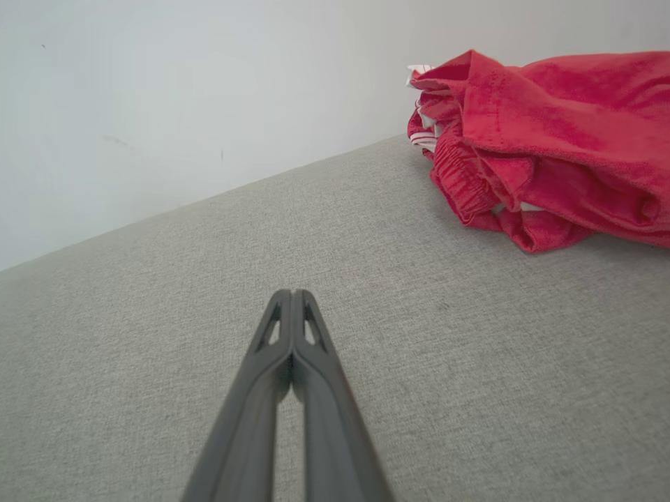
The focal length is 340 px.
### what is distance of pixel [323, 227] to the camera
About 27.1 centimetres.

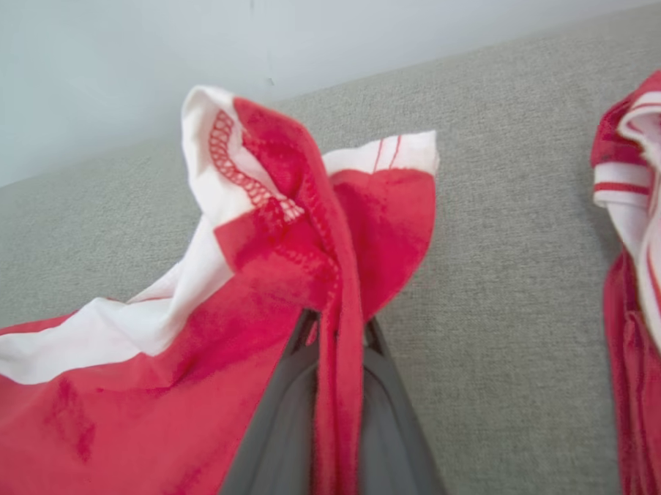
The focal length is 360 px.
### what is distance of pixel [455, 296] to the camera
About 17.0 centimetres.

